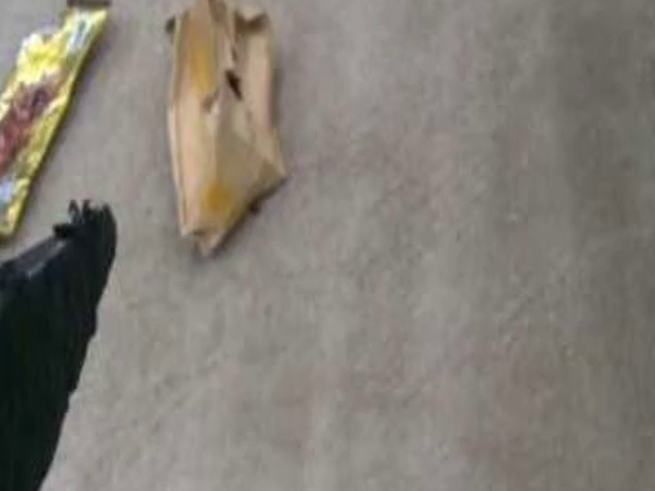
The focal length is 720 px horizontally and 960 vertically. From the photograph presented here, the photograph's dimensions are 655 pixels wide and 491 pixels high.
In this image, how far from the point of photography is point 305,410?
483 millimetres

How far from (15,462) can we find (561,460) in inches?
16.16

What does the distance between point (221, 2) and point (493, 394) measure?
1.053 feet

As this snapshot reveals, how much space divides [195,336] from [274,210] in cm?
9.8

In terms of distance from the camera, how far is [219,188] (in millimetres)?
528

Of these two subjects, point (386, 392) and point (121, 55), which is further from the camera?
point (121, 55)

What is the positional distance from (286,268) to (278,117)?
0.118 meters

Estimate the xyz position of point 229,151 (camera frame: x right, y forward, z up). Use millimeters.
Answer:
(-71, 532, 52)

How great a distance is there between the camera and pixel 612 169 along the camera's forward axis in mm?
542

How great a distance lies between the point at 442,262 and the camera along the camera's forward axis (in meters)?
0.524

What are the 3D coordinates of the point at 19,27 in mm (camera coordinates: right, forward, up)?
(-299, 708, 160)

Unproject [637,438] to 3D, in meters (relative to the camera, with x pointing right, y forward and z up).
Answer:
(0.195, 0.444, -0.091)

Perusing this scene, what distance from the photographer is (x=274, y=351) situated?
50.6 centimetres

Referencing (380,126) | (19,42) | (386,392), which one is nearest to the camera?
(386,392)

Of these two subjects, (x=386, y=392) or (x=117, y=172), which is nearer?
(x=386, y=392)

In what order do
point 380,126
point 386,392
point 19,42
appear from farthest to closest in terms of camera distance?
point 19,42 → point 380,126 → point 386,392

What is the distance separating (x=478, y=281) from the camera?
0.512 metres

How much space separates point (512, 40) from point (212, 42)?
0.841 feet

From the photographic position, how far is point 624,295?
0.492 m

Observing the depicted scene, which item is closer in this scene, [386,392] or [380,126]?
[386,392]

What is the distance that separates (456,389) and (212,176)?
0.680 feet

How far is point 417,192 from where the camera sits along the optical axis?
55.5 centimetres

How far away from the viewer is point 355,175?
571mm
